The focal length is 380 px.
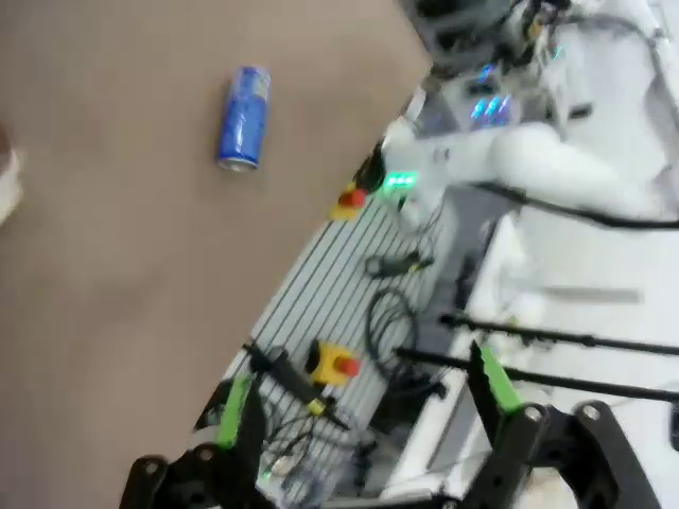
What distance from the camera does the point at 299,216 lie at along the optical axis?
568 mm

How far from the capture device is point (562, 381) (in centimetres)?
53.8

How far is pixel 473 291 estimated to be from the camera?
108.4 centimetres

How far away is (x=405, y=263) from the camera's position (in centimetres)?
94.6

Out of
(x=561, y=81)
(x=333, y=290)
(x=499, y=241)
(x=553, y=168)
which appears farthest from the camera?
(x=561, y=81)

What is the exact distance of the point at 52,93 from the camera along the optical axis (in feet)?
0.970

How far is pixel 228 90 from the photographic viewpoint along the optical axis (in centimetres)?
46.3

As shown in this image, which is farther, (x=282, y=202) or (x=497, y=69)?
(x=497, y=69)

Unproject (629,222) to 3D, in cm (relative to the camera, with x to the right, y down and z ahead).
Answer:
(50.1, -9.1, 54.8)

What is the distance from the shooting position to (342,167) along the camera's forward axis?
0.625 metres

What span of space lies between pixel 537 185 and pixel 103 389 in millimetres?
752

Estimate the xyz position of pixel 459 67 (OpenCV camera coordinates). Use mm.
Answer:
(863, -1578, 2561)

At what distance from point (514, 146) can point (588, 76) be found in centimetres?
259.9

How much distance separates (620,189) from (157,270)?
745 millimetres

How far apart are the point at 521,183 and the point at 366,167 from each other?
13.47 inches

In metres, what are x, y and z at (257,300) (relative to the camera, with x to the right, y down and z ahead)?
(-0.125, 0.038, 0.521)

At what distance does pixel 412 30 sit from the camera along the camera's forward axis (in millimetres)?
760

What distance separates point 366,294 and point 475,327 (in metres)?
0.370

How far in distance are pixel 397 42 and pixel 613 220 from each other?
0.570 meters

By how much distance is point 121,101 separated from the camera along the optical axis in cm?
36.0

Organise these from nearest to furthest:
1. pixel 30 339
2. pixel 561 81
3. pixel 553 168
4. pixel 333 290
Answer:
1. pixel 30 339
2. pixel 553 168
3. pixel 333 290
4. pixel 561 81

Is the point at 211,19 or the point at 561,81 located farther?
the point at 561,81

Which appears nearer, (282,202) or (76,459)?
(76,459)
